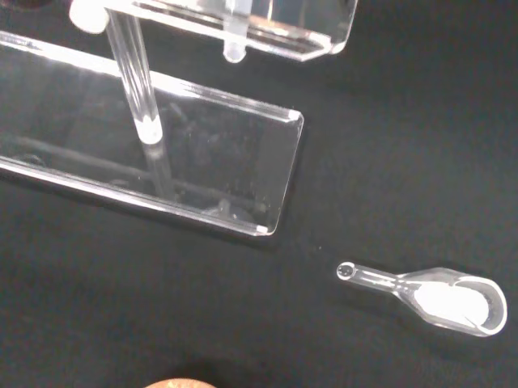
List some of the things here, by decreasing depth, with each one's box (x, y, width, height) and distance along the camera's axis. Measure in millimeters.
- clear acrylic rack: [0, 0, 356, 236]; 343 mm
- clear scoop with white powder: [337, 262, 170, 74]; 319 mm

